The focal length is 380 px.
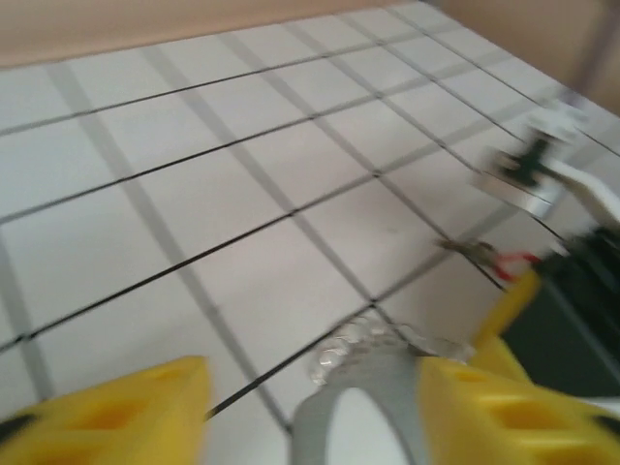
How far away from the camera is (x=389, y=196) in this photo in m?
0.353

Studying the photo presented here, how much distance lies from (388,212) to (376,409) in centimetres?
16.8

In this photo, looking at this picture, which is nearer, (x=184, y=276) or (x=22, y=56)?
(x=184, y=276)

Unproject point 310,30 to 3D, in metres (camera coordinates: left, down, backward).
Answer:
(-0.003, -0.288, -0.538)

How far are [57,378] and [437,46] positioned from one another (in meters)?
0.609

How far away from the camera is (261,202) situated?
1.063 ft

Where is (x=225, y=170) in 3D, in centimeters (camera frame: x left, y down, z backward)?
(7.4, -5.8, -34.2)

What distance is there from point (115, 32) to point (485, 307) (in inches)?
19.38

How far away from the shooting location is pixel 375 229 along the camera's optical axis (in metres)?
0.325

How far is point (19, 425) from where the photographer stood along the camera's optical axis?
63mm

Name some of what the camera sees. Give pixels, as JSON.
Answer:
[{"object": "keyring", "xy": [516, 263]}]

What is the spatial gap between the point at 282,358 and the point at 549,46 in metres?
0.650

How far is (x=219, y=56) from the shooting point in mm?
458

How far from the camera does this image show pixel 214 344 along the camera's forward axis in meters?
0.244

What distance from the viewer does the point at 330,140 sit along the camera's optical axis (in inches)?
15.37

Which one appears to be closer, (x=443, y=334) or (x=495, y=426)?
(x=495, y=426)

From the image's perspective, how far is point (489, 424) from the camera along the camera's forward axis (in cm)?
6.2

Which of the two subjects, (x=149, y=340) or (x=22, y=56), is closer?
(x=149, y=340)
